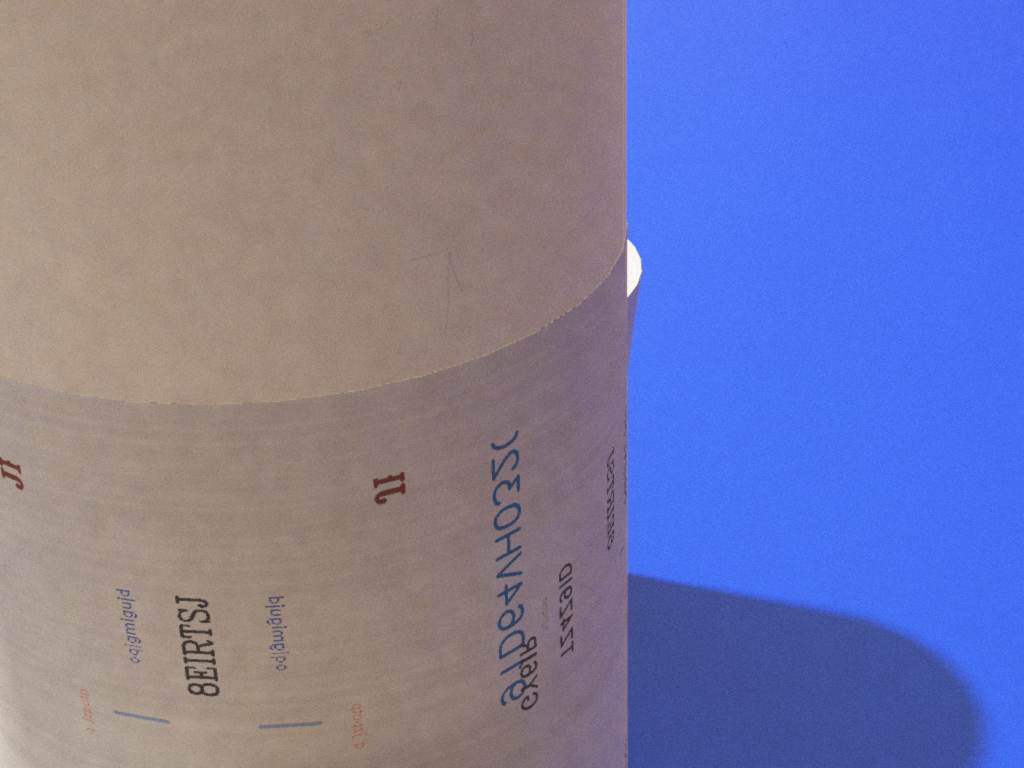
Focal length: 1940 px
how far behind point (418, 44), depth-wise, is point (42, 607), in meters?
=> 0.034
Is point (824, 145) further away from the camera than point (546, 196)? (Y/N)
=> Y
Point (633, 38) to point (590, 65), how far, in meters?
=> 0.570
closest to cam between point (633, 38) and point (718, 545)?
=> point (718, 545)
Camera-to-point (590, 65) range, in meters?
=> 0.208
